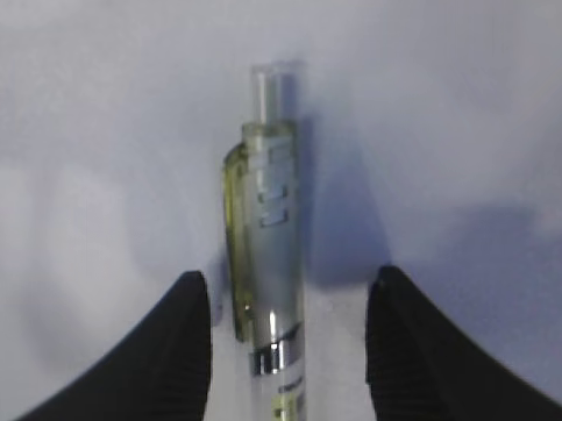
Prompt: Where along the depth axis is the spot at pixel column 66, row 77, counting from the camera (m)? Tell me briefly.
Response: 0.120 m from the camera.

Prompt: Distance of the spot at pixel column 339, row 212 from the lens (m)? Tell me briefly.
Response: Approximately 0.118 m.

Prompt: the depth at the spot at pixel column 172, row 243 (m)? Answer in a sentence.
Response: The camera is 0.128 m from the spot at pixel column 172, row 243.

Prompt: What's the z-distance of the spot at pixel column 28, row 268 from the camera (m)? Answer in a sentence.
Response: The depth is 0.137 m.

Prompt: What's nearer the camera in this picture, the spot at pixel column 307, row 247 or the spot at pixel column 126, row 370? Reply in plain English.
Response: The spot at pixel column 126, row 370, by the look of it.

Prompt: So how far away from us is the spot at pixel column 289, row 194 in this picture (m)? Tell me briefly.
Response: Estimated at 0.110 m.

